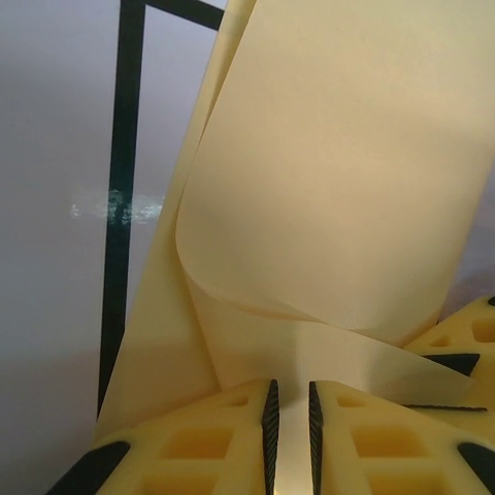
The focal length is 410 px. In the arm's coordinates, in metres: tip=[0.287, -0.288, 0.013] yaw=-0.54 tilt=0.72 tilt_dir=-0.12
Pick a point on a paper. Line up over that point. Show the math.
Paper: pixel (351, 186)
Spot straight below the gripper: (285, 392)
Gap right in the image ~ 0.020 m
Gap up in the image ~ 0.048 m
Image right, in the arm's axes = (cos(yaw), sin(yaw)) = (cos(-0.54), sin(-0.54)) = (0.858, -0.514)
Image up, in the arm's axes = (-sin(yaw), cos(yaw)) = (0.514, 0.858)
Move = gap right * image right + gap up * image up = 0.020 * (0.858, -0.514) + 0.048 * (0.514, 0.858) = (0.042, 0.031) m
Target = tip + move = (0.287, -0.288) + (0.042, 0.031) = (0.329, -0.257) m
Distance to move = sqrt(0.042**2 + 0.031**2) = 0.052 m
Already lined up (within 0.02 m)? 0.052 >= 0.02, so no
